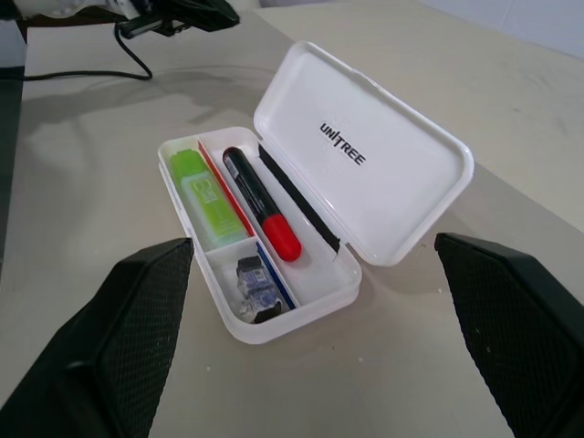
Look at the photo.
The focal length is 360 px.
Compute the depth of the spot @ <203, 193> in camera coordinates. No need to be exact. -> 271 millimetres.
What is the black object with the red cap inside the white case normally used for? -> Writing or drawing
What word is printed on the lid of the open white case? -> UNITREE
Tell me the distance from the viewpoint to the red marker @ <261, 205>. No need to be exact. -> 263 millimetres.
closer one? the case @ <365, 164> / point <533, 224> -> The case @ <365, 164>.
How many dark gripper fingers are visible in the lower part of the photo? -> There are two dark gripper fingers visible.
Measure how far the spot @ <203, 193> and the case @ <365, 164> are from each other. No need to be exact. -> 121 millimetres.
